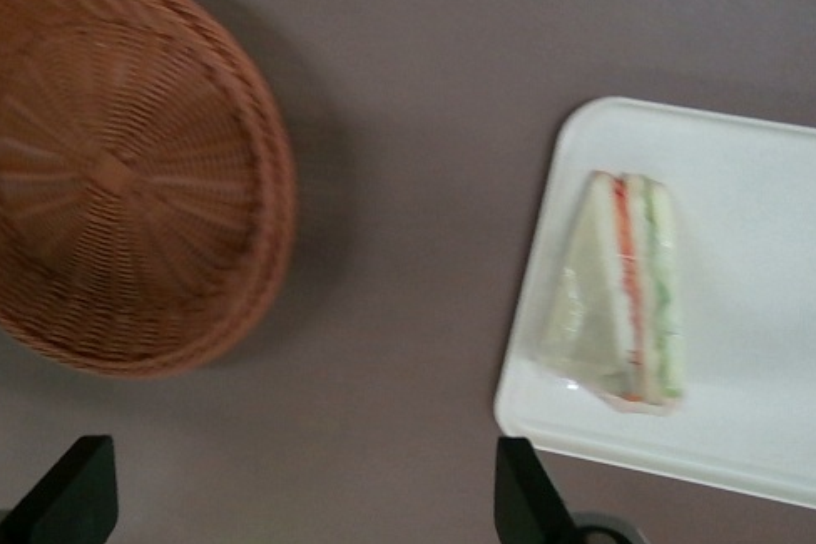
teleop check: sideways distance from claw to the basket seen at (99, 166) in mm? No need to be exact. Say it as you would aloud.
Left by one hundred seventy-nine millimetres
on the wrist cam picture how far up or down is the basket seen at (99, 166) from where the fingers aim
Answer in mm. No need to be exact. Say it as you would aloud.
Up by fifty-two millimetres
